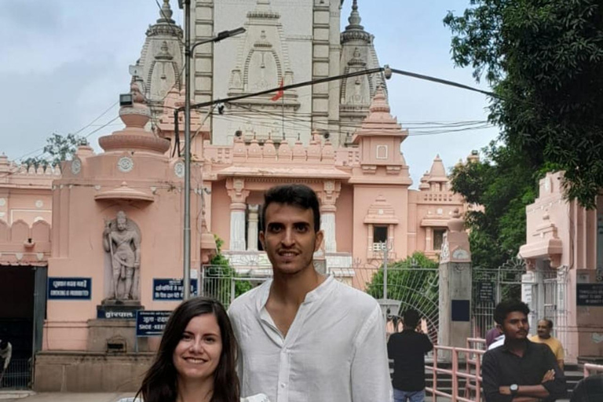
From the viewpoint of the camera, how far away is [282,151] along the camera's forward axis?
127 ft

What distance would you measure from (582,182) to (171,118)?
2624cm

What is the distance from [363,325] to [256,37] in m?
43.1

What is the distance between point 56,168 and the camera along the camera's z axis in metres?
47.4

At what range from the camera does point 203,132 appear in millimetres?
40344

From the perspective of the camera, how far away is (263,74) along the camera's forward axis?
45.4m

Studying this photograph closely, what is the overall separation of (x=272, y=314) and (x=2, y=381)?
15.0m

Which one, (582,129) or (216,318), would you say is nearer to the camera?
(216,318)

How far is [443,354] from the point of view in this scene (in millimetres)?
18312

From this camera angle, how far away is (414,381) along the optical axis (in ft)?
35.9

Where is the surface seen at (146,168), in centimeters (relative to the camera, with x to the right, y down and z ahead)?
(-250, -53, 1775)

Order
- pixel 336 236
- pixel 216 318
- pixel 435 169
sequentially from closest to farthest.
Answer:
pixel 216 318 → pixel 336 236 → pixel 435 169

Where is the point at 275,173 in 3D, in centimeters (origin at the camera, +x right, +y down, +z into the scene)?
(-91, -94, 3803)

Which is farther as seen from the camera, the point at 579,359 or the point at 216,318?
the point at 579,359

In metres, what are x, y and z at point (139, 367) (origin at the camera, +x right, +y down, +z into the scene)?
(-2.48, 2.54, 16.81)

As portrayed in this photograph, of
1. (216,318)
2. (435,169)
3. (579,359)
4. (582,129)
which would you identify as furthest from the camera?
(435,169)

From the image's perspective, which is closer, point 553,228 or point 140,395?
point 140,395

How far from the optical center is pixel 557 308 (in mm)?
18047

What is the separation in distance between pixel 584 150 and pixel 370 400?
11708 mm

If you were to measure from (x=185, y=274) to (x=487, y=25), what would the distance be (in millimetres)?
5886

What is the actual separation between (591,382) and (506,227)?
24444 mm

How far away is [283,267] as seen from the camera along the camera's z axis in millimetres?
3490

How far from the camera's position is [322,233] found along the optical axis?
3.70 meters
